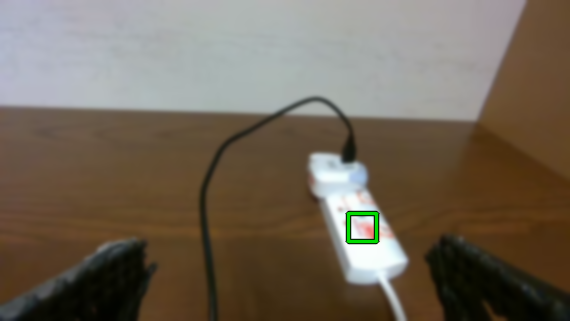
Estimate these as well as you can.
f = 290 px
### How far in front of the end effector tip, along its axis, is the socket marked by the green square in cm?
Approximately 17.7 cm.

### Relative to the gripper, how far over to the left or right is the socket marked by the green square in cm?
Right 8.3 cm.

